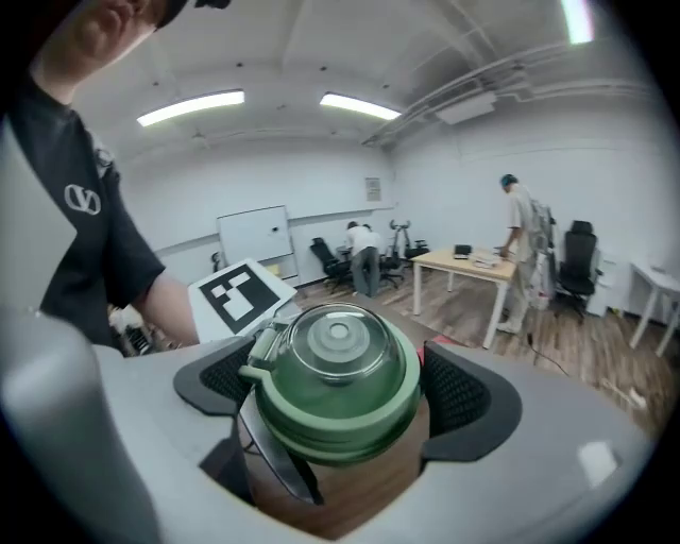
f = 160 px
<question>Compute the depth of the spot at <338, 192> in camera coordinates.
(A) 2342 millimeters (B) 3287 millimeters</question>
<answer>(B) 3287 millimeters</answer>
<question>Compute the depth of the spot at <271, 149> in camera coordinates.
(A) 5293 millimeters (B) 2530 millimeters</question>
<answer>(B) 2530 millimeters</answer>
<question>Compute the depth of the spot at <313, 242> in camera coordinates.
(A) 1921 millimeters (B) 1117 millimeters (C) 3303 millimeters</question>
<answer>(C) 3303 millimeters</answer>
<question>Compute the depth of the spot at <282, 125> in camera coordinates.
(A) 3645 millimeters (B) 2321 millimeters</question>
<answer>(B) 2321 millimeters</answer>
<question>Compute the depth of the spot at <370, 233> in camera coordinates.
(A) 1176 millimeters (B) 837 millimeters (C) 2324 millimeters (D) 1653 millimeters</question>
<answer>(C) 2324 millimeters</answer>
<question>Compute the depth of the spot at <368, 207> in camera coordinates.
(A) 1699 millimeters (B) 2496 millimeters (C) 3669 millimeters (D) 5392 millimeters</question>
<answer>(C) 3669 millimeters</answer>
